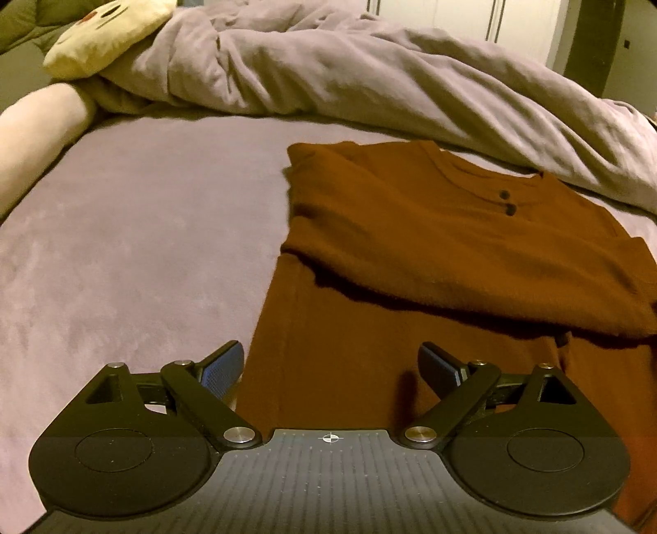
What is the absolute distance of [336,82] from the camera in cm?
36.7

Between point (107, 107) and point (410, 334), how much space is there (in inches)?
25.66

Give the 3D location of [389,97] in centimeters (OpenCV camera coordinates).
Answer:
(8.1, -23.1, 36.1)

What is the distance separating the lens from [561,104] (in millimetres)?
317

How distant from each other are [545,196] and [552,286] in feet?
0.65

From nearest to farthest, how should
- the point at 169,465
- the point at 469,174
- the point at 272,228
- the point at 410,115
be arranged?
the point at 169,465 → the point at 272,228 → the point at 469,174 → the point at 410,115

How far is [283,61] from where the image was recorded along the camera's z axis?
1.180ft

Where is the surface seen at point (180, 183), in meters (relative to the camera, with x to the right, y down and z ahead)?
(-0.160, -0.093, 0.294)

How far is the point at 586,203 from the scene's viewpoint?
0.31 m

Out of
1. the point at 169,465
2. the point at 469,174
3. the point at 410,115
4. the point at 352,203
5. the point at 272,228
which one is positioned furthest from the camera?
the point at 410,115

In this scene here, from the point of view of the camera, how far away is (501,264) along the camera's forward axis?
0.669ft

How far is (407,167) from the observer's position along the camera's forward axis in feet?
1.05

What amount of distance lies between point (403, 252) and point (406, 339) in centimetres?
5.6

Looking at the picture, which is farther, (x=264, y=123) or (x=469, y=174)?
(x=264, y=123)

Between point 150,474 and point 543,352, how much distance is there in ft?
0.72

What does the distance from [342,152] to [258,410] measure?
0.852 ft

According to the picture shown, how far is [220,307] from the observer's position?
0.649 ft

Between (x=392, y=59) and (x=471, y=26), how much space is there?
6.044 feet

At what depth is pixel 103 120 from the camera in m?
0.44

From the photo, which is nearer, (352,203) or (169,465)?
(169,465)

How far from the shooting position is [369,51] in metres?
0.36

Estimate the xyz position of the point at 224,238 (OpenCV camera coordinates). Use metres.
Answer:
(-0.086, -0.026, 0.242)
